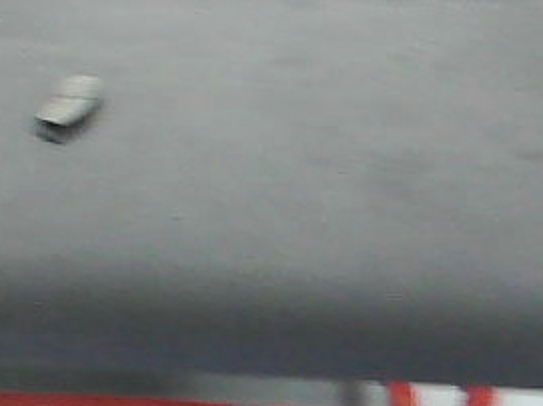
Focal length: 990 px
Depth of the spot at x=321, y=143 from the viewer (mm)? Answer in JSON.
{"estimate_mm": 798}
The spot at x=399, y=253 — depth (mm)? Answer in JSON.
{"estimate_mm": 666}
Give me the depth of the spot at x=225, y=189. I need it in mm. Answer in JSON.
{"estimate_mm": 728}
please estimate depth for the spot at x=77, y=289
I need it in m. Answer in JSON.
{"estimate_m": 0.631}
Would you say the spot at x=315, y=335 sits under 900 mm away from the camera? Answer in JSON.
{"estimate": true}
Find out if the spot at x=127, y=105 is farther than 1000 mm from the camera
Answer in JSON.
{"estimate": false}
